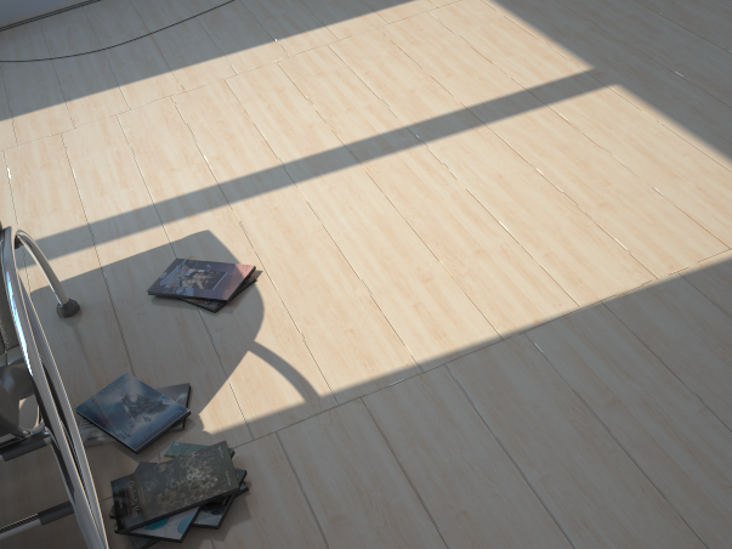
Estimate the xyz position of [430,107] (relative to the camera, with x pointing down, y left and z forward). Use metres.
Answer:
(-0.66, -0.26, 4.29)

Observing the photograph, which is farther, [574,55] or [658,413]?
[574,55]

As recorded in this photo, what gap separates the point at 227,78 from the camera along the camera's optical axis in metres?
4.91

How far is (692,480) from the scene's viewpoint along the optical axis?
246cm

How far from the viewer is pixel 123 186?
4247mm

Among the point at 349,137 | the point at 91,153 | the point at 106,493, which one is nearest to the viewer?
the point at 106,493

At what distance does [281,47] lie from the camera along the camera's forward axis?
16.6 feet

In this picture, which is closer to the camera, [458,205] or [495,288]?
[495,288]

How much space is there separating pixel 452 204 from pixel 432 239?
210mm

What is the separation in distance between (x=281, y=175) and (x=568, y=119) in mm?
1088

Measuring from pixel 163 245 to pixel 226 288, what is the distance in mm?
462

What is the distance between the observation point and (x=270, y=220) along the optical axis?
3817 millimetres

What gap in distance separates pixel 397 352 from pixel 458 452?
18.1 inches

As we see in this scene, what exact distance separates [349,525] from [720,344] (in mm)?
1100

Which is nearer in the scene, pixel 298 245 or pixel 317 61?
pixel 298 245

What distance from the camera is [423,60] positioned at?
15.3ft

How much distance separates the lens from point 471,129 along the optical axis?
4.07m

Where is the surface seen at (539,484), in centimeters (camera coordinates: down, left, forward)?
(50, -42, 255)

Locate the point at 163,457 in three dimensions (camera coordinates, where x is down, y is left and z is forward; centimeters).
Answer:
(48, 53, 284)

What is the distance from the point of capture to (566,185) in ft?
11.9

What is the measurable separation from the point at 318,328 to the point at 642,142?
4.48ft

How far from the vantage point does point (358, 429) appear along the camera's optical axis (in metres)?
2.84

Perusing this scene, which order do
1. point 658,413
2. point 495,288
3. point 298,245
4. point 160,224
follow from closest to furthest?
1. point 658,413
2. point 495,288
3. point 298,245
4. point 160,224
